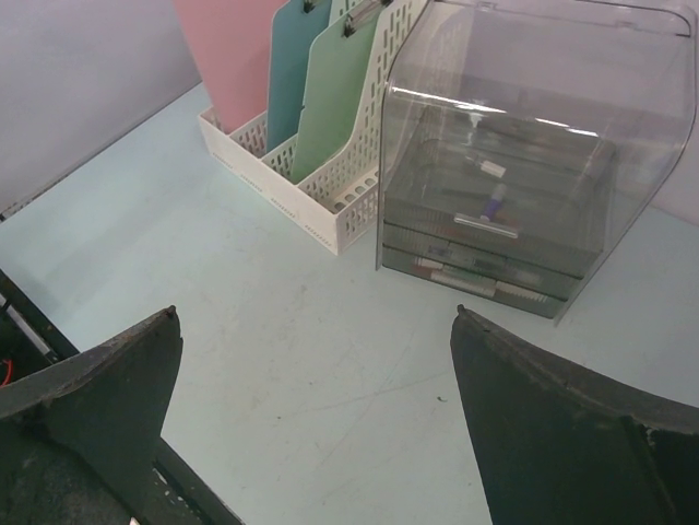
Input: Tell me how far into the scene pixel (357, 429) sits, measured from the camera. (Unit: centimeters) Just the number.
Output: 56.5
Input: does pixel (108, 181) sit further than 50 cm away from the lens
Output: yes
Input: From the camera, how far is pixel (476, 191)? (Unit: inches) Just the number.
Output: 19.9
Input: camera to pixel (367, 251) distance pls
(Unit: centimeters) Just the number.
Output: 70.7
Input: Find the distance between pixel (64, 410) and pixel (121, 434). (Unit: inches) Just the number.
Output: 1.0
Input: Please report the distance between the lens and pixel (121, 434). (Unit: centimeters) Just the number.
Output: 9.9
